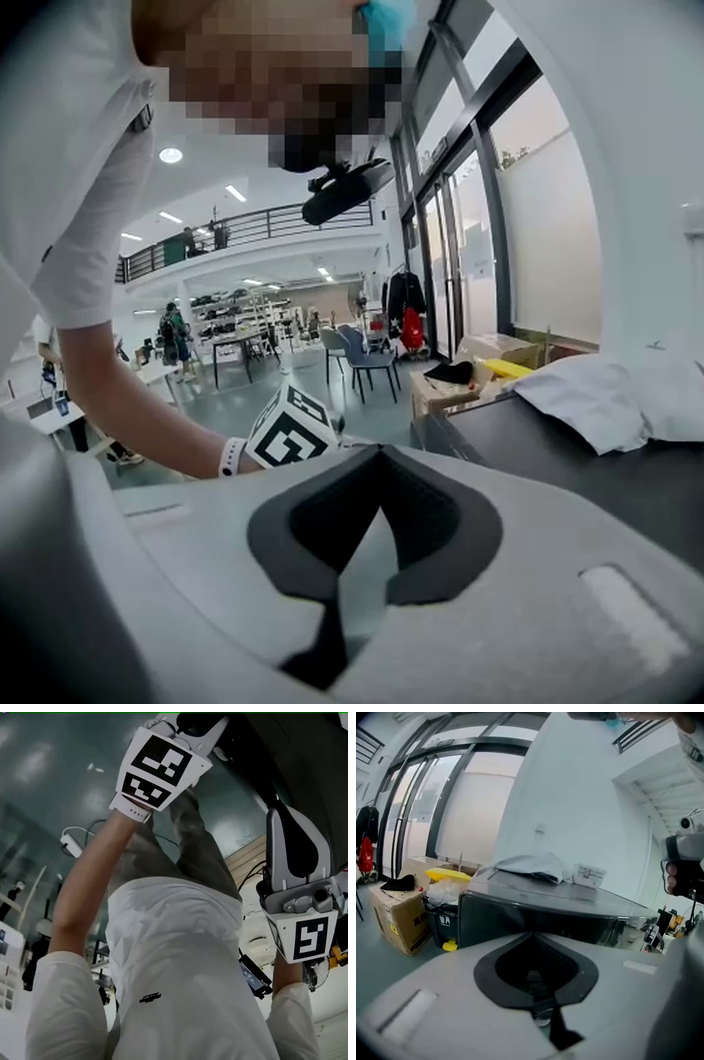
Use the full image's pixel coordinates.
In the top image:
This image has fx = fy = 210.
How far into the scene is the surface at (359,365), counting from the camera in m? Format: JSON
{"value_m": 1.97}

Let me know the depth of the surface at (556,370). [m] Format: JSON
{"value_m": 0.21}

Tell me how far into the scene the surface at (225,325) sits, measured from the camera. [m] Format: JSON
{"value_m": 4.69}

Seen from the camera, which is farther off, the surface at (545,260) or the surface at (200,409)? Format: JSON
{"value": "surface at (200,409)"}

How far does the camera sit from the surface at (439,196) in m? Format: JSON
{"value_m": 1.98}

